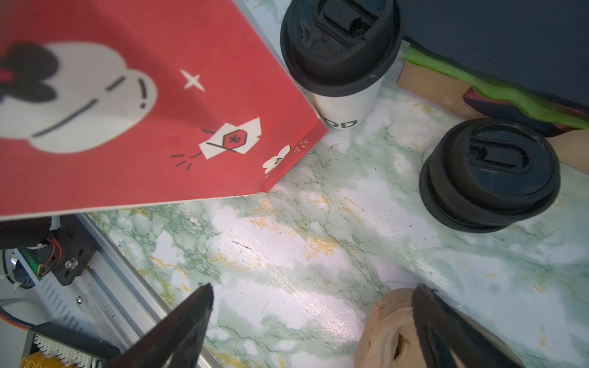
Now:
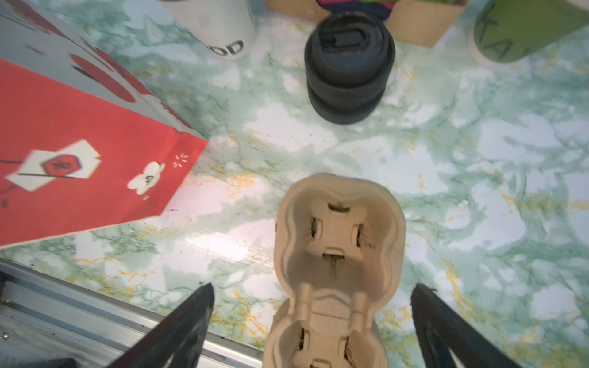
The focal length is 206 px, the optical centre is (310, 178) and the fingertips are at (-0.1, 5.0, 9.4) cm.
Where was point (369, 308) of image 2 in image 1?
out of view
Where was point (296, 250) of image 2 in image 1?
out of view
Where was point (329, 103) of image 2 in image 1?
[448, 207]
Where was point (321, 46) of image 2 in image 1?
[470, 156]
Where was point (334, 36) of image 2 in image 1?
[485, 147]
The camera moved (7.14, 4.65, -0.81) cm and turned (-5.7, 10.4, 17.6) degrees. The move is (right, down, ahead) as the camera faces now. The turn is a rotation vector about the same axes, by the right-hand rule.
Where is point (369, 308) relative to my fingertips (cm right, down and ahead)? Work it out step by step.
Match in image 1: out of view, so can't triangulate
Depth by eye: about 17.1 cm
Right of the camera: about 4.8 cm
Down from the camera: about 10.2 cm
From the fingertips = (right, down, depth) - fingertips = (4.8, 10.2, 17.1) - (-0.1, 5.0, 9.4) = (4.9, 5.2, 7.7) cm
Between the fingers? no
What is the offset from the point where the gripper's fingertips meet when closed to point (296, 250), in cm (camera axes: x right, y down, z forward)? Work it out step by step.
Match in image 1: out of view, so can't triangulate
Depth by eye: about 18.5 cm
Right of the camera: about -1.2 cm
Down from the camera: about 6.1 cm
From the fingertips = (right, down, depth) - fingertips = (-1.2, 6.1, 18.5) - (-0.1, 5.0, 9.4) = (-1.1, 1.1, 9.1) cm
Between the fingers? no
